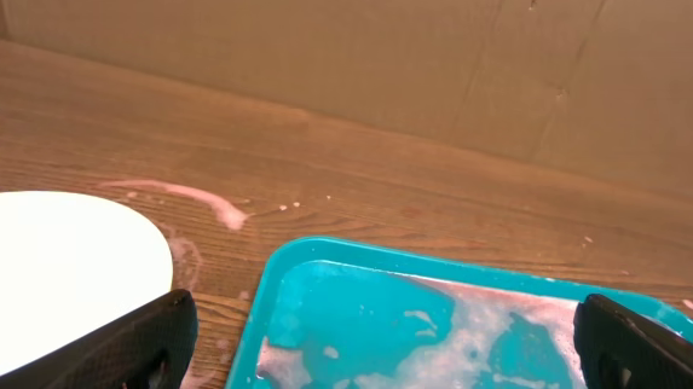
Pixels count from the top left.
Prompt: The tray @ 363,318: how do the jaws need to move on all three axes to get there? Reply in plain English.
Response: Roughly 18 millimetres left, 158 millimetres down and 148 millimetres forward.

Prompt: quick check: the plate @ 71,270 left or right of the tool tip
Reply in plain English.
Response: That's left.

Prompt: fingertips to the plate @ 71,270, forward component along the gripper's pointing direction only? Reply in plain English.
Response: 134 millimetres ahead.

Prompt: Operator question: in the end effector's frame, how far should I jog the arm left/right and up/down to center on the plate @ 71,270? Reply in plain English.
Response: The sideways and vertical offset from the gripper's axis to the plate @ 71,270 is 211 millimetres left and 101 millimetres down.

